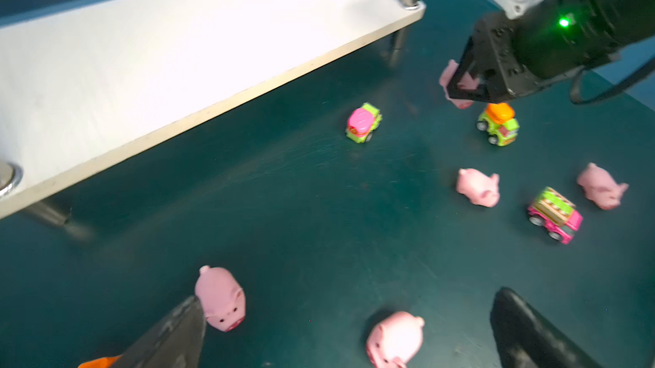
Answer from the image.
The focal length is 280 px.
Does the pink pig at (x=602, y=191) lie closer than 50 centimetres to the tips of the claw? yes
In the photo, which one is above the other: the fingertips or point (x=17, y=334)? the fingertips
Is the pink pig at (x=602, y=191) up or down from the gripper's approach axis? down
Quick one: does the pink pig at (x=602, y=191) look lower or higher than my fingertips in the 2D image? higher
